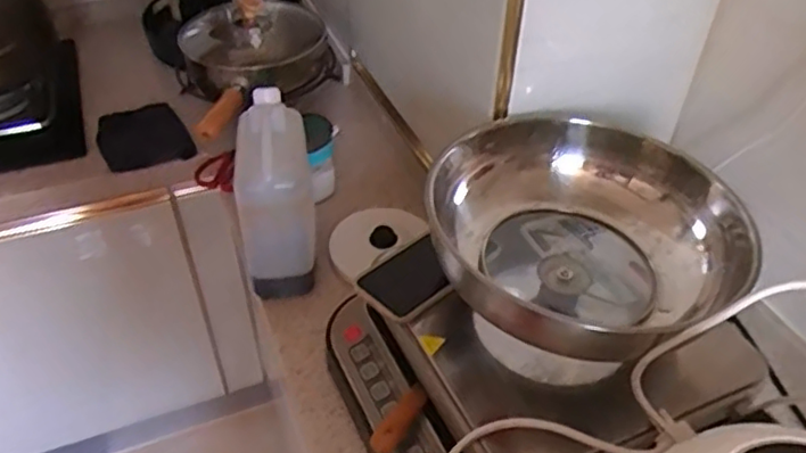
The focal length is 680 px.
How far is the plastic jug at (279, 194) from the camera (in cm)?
83.6
